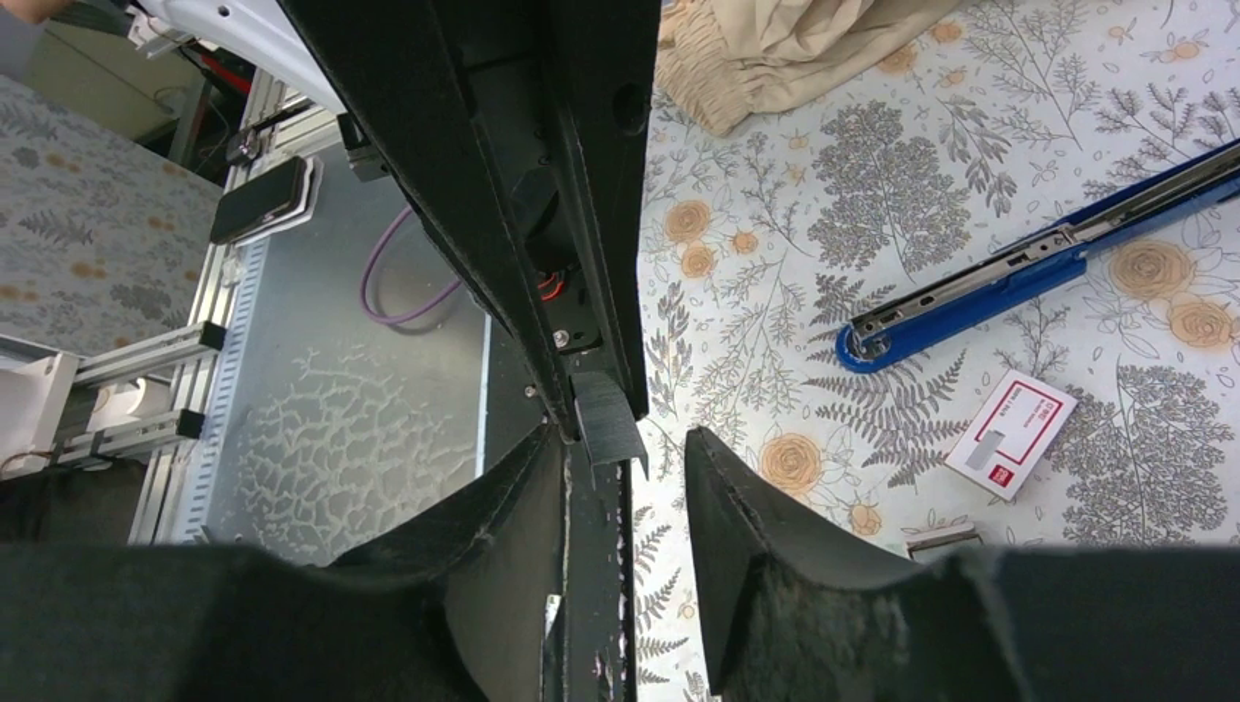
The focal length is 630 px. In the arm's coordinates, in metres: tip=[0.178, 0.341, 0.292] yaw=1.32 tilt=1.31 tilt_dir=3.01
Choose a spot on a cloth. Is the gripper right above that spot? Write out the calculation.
Cloth: pixel (755, 54)
Going straight down, the gripper lands at: (622, 435)
Gap right in the image: about 0.003 m
Gap up in the image: about 0.371 m
Image right, in the arm's axes = (cos(yaw), sin(yaw)) = (cos(1.32), sin(1.32)) = (0.248, 0.969)
Image up, in the arm's axes = (-sin(yaw), cos(yaw)) = (-0.969, 0.248)
Move = gap right * image right + gap up * image up = 0.003 * (0.248, 0.969) + 0.371 * (-0.969, 0.248) = (-0.359, 0.095) m
New position = tip + move = (0.178, 0.341) + (-0.359, 0.095) = (-0.181, 0.436) m
Length of the move = sqrt((-0.359)^2 + 0.095^2) = 0.371 m
Lined up (within 0.02 m)? 0.371 >= 0.02, so no
